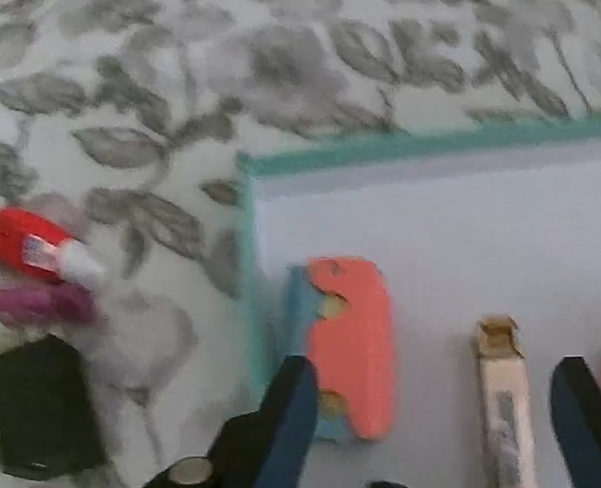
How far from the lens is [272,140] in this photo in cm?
26.6

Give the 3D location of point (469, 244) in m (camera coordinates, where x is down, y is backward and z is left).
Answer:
(0.001, -0.228, -0.074)

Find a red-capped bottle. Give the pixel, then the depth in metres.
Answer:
(30, 244), 0.233 metres

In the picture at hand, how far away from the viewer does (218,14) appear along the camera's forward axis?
312mm

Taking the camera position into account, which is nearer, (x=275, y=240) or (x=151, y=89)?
(x=275, y=240)

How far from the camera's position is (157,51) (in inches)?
11.28

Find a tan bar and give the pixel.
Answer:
[507, 428]

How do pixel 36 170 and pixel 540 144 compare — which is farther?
pixel 36 170

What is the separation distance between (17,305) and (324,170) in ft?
0.51

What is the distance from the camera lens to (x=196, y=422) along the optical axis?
21.1cm

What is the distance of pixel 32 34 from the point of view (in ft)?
1.08

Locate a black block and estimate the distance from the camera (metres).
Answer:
(44,404), 0.192 metres

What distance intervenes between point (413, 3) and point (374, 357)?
0.738 ft

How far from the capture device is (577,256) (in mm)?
220

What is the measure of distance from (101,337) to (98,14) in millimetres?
223

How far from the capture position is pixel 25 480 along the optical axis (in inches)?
8.07

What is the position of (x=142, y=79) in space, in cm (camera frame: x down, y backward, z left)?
(-9.0, -28.6, 9.2)

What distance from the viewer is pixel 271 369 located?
0.654ft

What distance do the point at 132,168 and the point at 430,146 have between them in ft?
0.49

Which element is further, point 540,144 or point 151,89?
point 151,89
